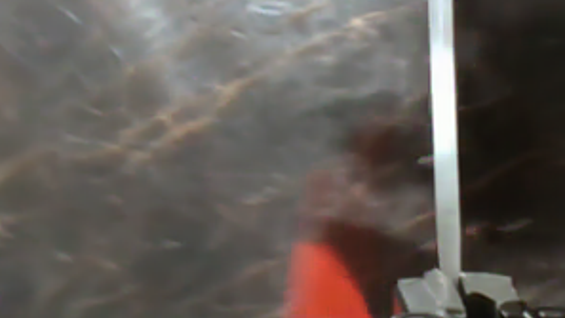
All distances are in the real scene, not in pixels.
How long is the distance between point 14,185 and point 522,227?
31.3 cm

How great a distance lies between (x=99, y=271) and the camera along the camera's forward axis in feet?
1.807

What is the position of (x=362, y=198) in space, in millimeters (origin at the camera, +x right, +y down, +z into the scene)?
(49, 24, 527)

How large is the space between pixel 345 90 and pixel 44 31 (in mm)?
182

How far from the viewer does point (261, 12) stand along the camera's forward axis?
0.499 meters

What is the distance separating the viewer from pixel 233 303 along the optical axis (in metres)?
0.551

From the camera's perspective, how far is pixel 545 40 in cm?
49.2

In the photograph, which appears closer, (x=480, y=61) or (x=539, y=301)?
(x=480, y=61)

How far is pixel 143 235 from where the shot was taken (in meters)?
0.542

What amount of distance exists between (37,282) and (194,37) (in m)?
0.188

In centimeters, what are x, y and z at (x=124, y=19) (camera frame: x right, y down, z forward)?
(-9.3, -8.2, 50.6)

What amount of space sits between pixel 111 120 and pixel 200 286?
11.9 cm

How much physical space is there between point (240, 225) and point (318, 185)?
5.5cm

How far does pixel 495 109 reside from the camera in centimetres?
50.6

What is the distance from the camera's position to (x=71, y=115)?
1.718ft

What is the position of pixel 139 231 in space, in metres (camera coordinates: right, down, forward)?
(-0.089, 0.045, 0.542)

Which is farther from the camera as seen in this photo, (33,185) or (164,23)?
(33,185)

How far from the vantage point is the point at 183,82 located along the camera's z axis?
514 mm

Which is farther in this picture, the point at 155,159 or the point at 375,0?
the point at 155,159

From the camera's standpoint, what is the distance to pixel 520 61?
1.629 ft

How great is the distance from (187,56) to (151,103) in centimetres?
3.7
